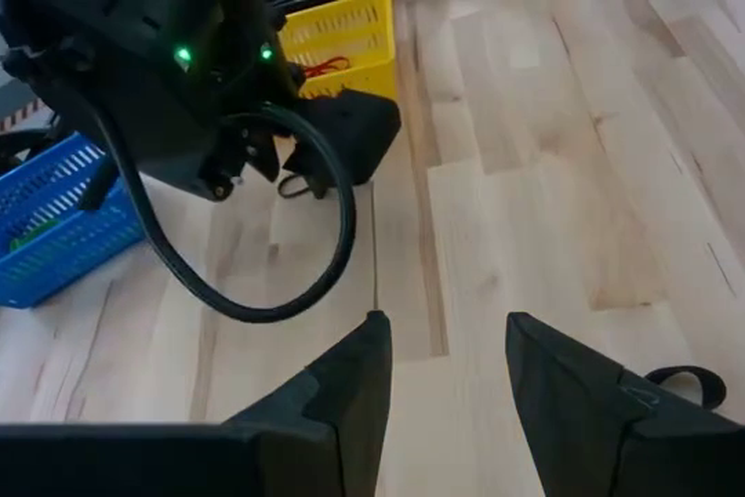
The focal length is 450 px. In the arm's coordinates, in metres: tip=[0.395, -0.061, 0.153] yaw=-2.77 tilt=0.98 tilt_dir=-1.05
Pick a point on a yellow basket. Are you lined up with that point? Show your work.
Yellow basket: at (342, 28)
Spot straight below the gripper: (495, 458)
Gap right in the image ≈ -0.101 m
Gap up in the image ≈ 0.384 m
Image right, in the arm's axes = (cos(yaw), sin(yaw)) = (cos(-2.77), sin(-2.77)) = (-0.932, -0.363)
Image up, in the arm's axes = (-sin(yaw), cos(yaw)) = (0.363, -0.932)
Move = gap right · image right + gap up · image up = -0.101 · (-0.932, -0.363) + 0.384 · (0.363, -0.932) = (0.234, -0.321) m
Target = tip + move = (0.395, -0.061) + (0.234, -0.321) = (0.629, -0.382) m
Length of the move = √(0.234² + (-0.321)²) = 0.397 m
Lined up (within 0.02 m)? 0.397 ≥ 0.02, so no
